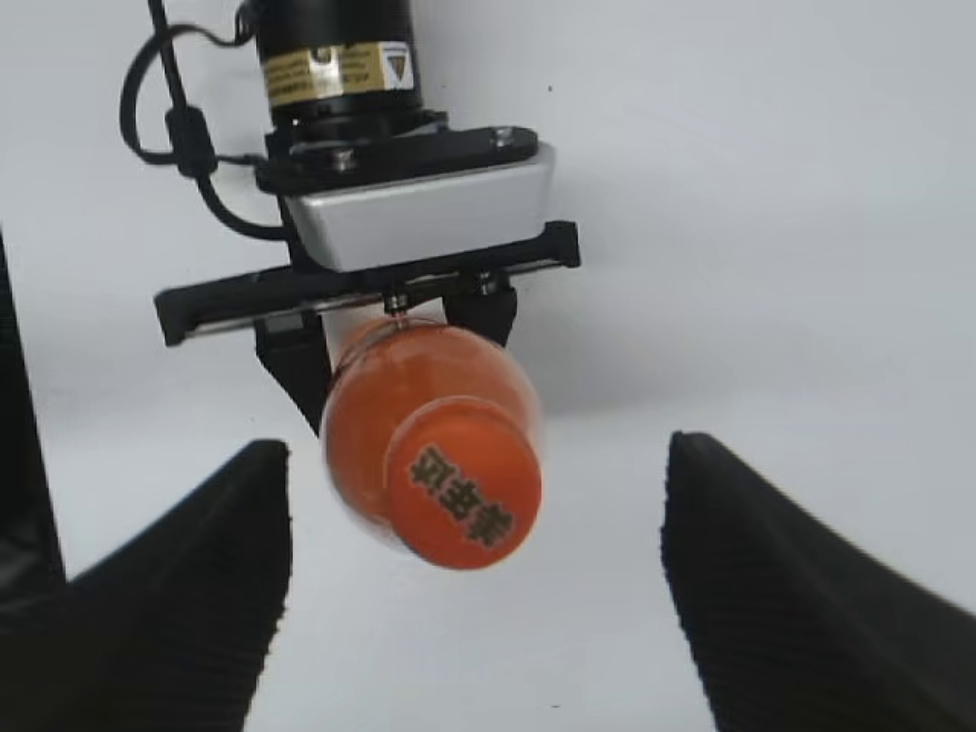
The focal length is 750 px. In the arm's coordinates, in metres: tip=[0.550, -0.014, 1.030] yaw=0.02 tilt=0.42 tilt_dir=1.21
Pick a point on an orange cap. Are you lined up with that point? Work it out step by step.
Orange cap: at (461, 485)
Spot straight below the gripper: (461, 465)
Error right in the picture ≈ 0.000 m
Error up in the picture ≈ -0.003 m
Picture right, in the arm's axes = (cos(yaw), sin(yaw)) = (cos(0.02), sin(0.02)) = (1.000, 0.020)
Picture up, in the arm's axes = (-sin(yaw), cos(yaw)) = (-0.020, 1.000)
Move = error right · picture right + error up · picture up = 0.000 · (1.000, 0.020) + (-0.003) · (-0.020, 1.000) = (0.000, -0.003) m
New position = tip + move = (0.550, -0.014) + (0.000, -0.003) = (0.550, -0.017) m
Length of the move = √(0.000² + (-0.003)²) = 0.003 m
Lined up (within 0.02 m)? 0.003 < 0.02, so yes
